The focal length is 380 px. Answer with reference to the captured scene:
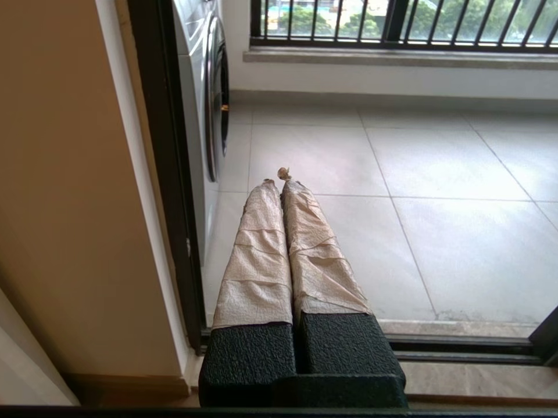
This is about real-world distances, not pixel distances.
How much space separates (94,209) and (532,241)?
1.487 metres

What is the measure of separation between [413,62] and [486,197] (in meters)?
0.818

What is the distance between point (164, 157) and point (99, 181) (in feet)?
0.345

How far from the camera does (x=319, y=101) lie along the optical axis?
2134mm

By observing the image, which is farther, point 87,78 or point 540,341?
point 540,341

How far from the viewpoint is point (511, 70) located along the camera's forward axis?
202.9 centimetres

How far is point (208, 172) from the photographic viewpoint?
1037 millimetres

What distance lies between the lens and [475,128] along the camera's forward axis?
1.972 meters

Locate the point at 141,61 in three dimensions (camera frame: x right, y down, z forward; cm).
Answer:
(-17.6, -18.8, 46.8)

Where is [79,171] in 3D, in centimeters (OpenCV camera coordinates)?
(-27.0, -5.1, 48.6)

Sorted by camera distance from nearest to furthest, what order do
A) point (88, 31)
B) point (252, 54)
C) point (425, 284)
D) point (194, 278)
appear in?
point (88, 31)
point (194, 278)
point (425, 284)
point (252, 54)

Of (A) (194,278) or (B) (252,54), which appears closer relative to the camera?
(A) (194,278)

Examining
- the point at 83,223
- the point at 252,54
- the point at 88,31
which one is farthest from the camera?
the point at 252,54

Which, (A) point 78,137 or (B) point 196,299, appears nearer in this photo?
(A) point 78,137

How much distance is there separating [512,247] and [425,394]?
0.719 m

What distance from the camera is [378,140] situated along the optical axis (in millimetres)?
1868

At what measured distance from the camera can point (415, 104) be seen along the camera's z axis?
2.136m

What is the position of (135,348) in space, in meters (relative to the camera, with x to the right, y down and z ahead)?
(-0.310, 0.301, 0.780)

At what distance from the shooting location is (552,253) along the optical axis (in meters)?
1.392

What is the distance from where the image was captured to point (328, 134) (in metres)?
1.901

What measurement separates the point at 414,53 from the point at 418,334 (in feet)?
4.907

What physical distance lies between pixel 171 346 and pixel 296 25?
182.0 centimetres

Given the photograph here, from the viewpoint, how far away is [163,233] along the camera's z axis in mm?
660
